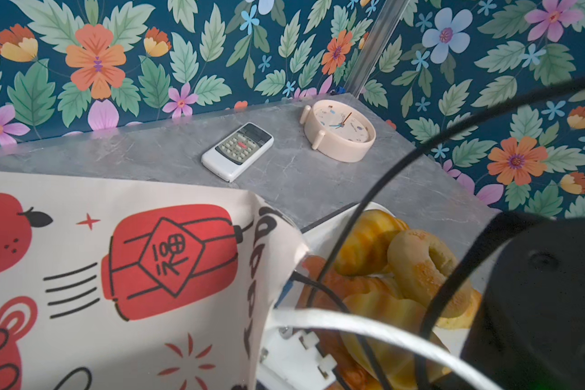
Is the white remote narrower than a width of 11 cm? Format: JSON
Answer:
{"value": true}
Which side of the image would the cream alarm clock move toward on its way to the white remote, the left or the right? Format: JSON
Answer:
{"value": "left"}
